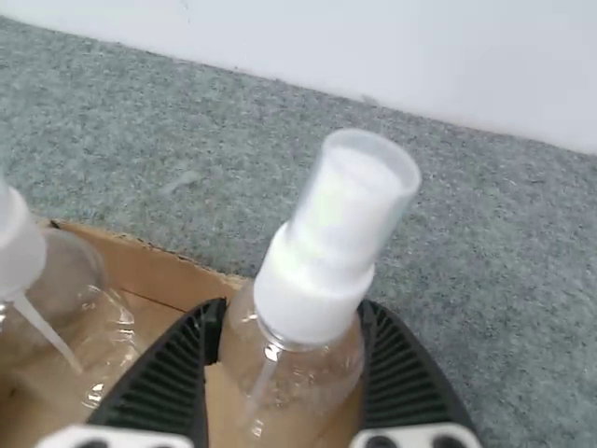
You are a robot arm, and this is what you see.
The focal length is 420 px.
**Looking at this photo, what's the depth of pixel (526, 223)?**
Pixel (526, 223) is at a depth of 11.8 inches.

**camera to pixel (328, 77) distance pls**
In camera coordinates, pixel (328, 77) has a depth of 13.7 inches.

**Give an estimate of the distance between pixel (131, 287) and pixel (202, 57).**
As the crow flies, pixel (131, 287) to pixel (202, 57) is 8.8 inches.

**Pixel (131, 287) and pixel (202, 57): which one is nearer to the camera?**
In the depth comparison of pixel (131, 287) and pixel (202, 57), the closer one is pixel (131, 287).

